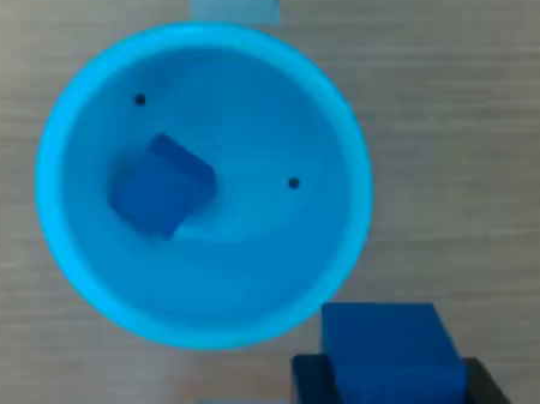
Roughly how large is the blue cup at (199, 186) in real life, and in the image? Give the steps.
Actual size ≈ 9.9 cm
Opposite edges: (36, 186), (371, 186)
Size in the image = 371 − 36 = 335 px
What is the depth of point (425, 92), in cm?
28.0
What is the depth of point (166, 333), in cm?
22.9
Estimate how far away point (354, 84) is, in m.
0.280
